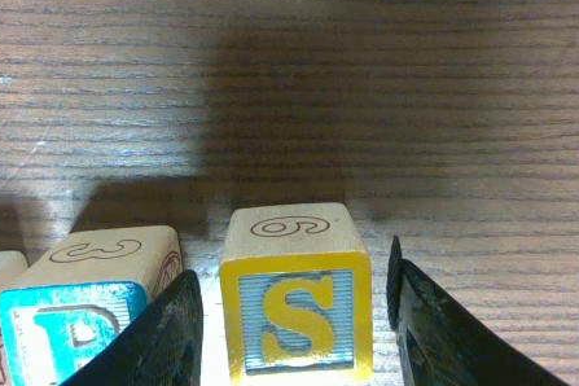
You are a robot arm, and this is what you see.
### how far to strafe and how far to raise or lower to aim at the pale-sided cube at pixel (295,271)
right: 2 mm and up: 16 mm

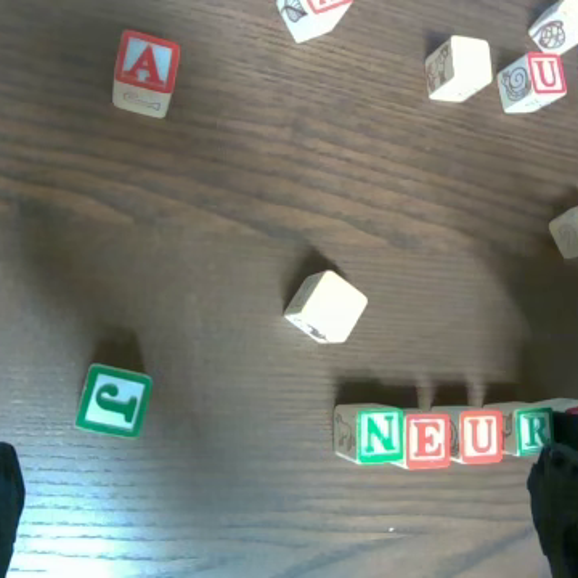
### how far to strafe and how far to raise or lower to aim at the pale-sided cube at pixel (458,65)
right: 120 mm and up: 55 mm

